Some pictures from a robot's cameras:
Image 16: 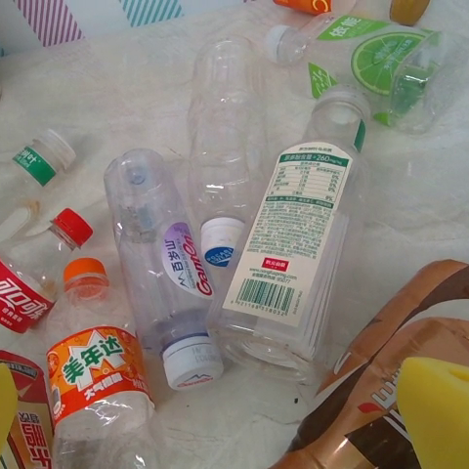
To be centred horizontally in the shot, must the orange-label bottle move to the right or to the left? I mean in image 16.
right
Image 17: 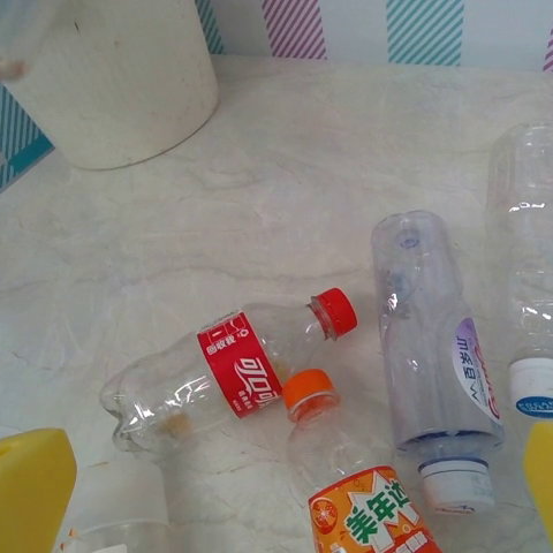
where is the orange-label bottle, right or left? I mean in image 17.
right
